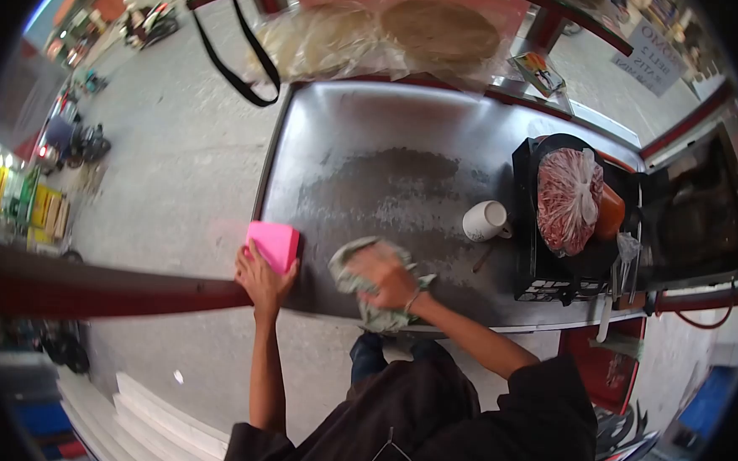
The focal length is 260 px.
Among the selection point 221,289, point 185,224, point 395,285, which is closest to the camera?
point 221,289

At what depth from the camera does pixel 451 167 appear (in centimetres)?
61.8

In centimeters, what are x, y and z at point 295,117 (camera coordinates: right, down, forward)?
(-21.4, -33.1, 68.3)

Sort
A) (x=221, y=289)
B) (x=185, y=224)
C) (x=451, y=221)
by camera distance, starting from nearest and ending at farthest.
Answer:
(x=221, y=289) → (x=451, y=221) → (x=185, y=224)

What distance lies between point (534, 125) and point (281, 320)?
1.64 m

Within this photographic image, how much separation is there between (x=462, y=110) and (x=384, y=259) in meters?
0.48

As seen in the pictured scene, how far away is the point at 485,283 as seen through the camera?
1.822 ft

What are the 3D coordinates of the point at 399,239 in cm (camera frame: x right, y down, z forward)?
(6.9, 2.1, 58.8)

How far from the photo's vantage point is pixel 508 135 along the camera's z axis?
646 millimetres

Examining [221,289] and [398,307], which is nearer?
[221,289]

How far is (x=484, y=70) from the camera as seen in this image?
13.17 inches

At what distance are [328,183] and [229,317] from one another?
4.688 ft

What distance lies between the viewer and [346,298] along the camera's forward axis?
0.56m

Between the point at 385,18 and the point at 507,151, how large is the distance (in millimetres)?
488

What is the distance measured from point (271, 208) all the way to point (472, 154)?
1.763ft

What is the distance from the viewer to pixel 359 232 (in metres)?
0.60

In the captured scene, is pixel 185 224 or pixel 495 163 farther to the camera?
pixel 185 224

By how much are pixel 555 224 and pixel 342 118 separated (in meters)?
0.58

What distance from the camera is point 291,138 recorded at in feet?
2.17

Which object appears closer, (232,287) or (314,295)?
(232,287)

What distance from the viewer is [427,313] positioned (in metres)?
0.47

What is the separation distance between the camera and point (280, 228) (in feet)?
1.88

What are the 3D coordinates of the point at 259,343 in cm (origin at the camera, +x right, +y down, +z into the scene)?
(-20.3, 21.1, 41.7)
